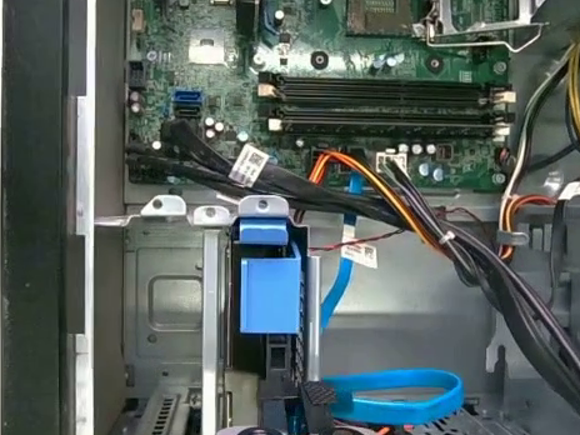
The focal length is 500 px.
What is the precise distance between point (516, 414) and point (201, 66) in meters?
0.297

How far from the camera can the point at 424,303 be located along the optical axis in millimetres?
343

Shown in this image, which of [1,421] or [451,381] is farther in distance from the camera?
[451,381]

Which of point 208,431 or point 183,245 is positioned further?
point 183,245

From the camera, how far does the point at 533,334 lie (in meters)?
0.226

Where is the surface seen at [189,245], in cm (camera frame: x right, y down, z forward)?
(-6.6, 1.8, 32.0)

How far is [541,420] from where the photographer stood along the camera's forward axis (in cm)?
29.9

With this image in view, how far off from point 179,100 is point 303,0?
10.2 cm

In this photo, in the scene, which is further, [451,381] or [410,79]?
[410,79]

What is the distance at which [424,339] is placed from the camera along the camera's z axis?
13.51 inches

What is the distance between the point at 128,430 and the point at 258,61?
23.4 centimetres

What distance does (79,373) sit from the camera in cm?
15.6

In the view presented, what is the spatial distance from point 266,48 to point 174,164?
0.107m

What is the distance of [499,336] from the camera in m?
0.285

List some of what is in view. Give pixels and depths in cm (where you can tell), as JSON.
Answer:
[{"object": "blue data cable", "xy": [388, 396]}, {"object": "disk", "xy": [271, 289], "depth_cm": 17.2}]

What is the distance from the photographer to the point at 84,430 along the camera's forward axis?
157 millimetres

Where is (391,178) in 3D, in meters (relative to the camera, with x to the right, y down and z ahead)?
(0.057, -0.022, 0.284)

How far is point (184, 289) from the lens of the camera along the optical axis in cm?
32.1
